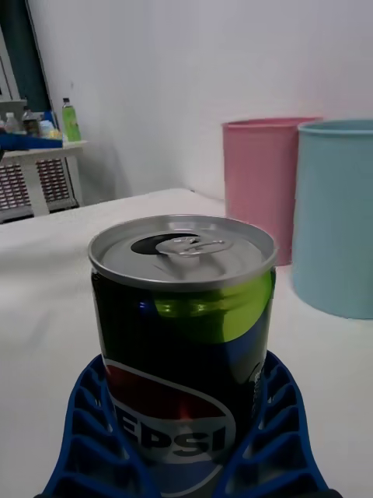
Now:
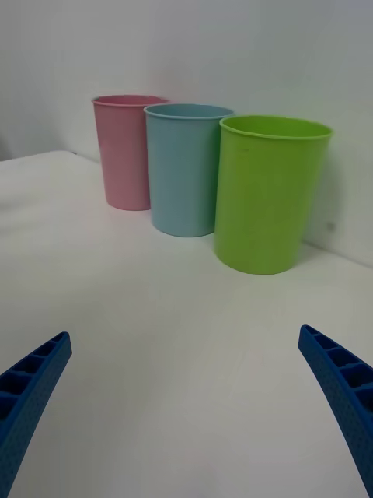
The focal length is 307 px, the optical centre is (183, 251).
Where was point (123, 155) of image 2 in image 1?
[259, 192]
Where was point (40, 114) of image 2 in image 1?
[163, 151]
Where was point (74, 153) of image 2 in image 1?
[193, 191]
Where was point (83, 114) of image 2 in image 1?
[207, 147]
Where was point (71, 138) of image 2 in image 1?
[190, 173]
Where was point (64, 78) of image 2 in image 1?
[190, 110]
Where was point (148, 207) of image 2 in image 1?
[287, 262]
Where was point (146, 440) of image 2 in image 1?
out of view
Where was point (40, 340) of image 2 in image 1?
out of view
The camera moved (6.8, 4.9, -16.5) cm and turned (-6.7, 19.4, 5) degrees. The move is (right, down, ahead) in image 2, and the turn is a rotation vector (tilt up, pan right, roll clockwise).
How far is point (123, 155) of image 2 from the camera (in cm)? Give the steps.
Same point in image 1: (259, 192)
Lens distortion: small
With the camera's turn undone = (259, 192) rotated by (6.7, -19.4, -5) degrees = (147, 153)
Disparity in x = 147 − 123 = 24 px
Pixels from centre = 147 − 183 = -36 px
Depth = (focal length × move right − pixels from centre × move ahead) / disparity = (307 × 6.8 − (-36) × (-16.5)) / 24 = (2087.6 − 594) / 24 = 1493.6 / 24 = 62.2 cm
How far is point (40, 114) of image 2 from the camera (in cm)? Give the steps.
Same point in image 1: (163, 151)
Lens distortion: small
With the camera's turn undone = (163, 151) rotated by (6.7, -19.4, -5) degrees = (36, 105)
Disparity in y = 105 − 114 = -9 px, too small to triangulate
Estimated depth ≈ 112.3 cm
